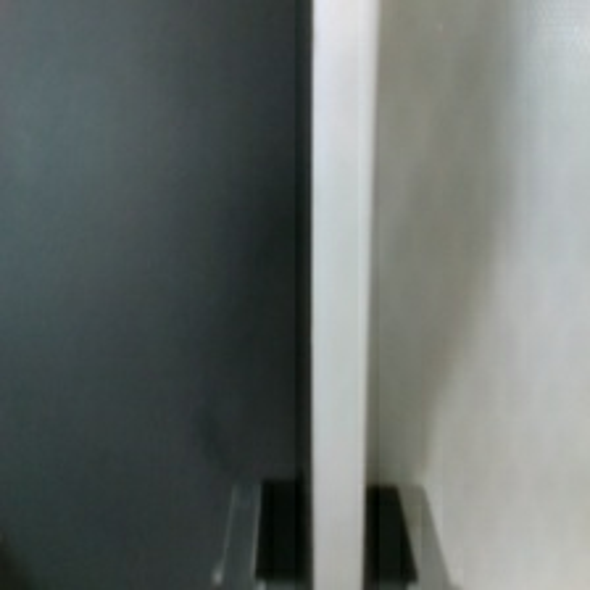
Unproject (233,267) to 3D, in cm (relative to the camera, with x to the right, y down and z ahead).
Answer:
(-1.6, -0.3, 10.4)

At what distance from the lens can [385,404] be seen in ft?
0.268

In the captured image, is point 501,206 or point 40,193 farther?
point 40,193

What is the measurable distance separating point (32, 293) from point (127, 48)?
0.048 metres

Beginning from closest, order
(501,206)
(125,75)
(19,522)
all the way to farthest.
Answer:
(501,206) → (125,75) → (19,522)

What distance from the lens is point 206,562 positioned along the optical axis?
119mm

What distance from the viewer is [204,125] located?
9.8 centimetres

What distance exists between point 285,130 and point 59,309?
0.223ft

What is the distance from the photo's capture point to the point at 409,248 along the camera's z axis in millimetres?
78

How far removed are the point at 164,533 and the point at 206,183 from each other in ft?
0.196

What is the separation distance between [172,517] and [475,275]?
89mm

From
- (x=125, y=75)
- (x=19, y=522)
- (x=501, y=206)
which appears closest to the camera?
(x=501, y=206)

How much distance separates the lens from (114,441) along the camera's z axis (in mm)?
118

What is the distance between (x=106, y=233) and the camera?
0.106 meters

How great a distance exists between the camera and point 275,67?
0.094m

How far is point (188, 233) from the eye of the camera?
10.3 cm

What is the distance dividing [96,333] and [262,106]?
57mm

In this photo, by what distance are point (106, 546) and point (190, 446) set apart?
0.114ft

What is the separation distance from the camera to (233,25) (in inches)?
3.68

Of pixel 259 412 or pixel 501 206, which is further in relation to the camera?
pixel 259 412

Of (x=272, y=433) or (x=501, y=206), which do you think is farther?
(x=272, y=433)

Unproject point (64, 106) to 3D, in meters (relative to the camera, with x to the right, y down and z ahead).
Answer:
(-0.057, -0.025, 0.102)

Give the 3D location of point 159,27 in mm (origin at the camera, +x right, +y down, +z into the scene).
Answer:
(-32, -34, 96)
